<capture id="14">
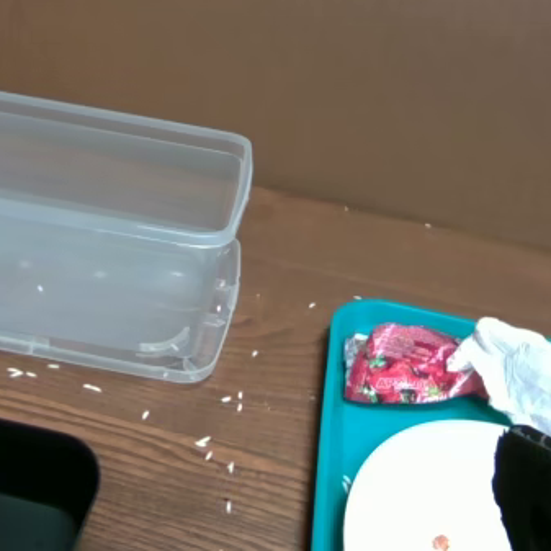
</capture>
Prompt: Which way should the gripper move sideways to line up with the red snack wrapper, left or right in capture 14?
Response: Right.

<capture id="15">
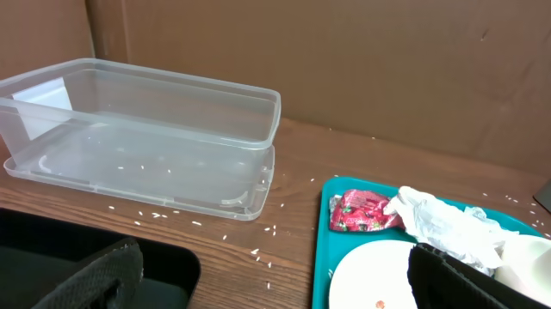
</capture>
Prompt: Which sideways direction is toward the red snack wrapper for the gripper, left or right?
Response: Right.

